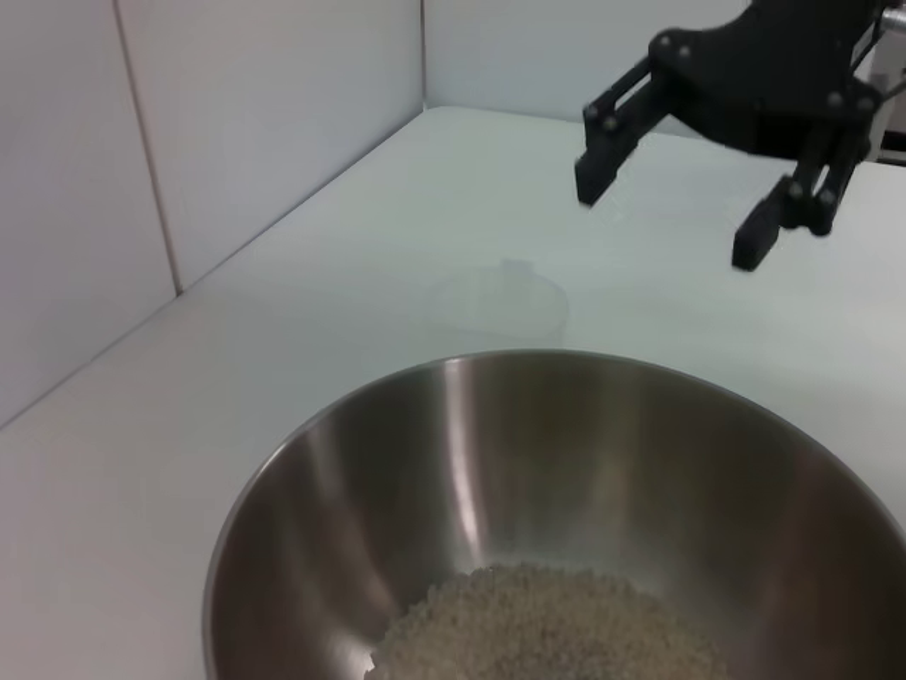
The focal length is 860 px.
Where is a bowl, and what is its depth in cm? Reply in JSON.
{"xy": [566, 469], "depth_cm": 37.8}
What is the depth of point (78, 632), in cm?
36.0
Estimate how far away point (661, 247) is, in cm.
61.6
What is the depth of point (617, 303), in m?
0.56
